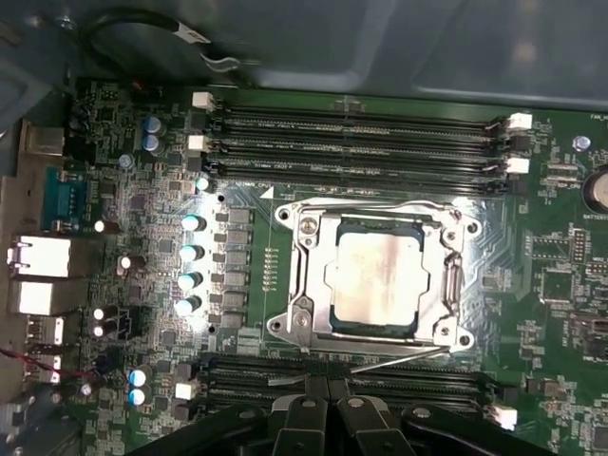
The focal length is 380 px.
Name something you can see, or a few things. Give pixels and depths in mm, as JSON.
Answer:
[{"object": "socket", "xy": [372, 275], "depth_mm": 183}]

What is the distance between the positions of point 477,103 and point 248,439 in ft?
0.60

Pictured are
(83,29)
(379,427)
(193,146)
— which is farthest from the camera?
(193,146)

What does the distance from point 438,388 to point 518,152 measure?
121mm

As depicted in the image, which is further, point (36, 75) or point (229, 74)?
point (229, 74)

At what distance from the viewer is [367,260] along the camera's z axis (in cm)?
18.4

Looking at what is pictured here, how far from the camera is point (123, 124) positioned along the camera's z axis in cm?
19.5

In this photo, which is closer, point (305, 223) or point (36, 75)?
point (36, 75)

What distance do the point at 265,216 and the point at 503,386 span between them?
0.457ft

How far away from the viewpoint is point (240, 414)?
0.337 feet

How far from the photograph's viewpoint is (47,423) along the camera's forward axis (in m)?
0.18

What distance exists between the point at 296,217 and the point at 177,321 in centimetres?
8.2

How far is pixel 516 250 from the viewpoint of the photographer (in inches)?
7.51

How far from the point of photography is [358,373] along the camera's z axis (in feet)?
0.62

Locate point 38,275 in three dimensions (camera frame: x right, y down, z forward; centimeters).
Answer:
(-12.0, 1.9, 16.7)

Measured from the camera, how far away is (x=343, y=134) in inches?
7.51

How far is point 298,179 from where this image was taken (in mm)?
191

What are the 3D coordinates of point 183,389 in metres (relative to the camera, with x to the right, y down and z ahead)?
(-0.056, 0.073, 0.174)
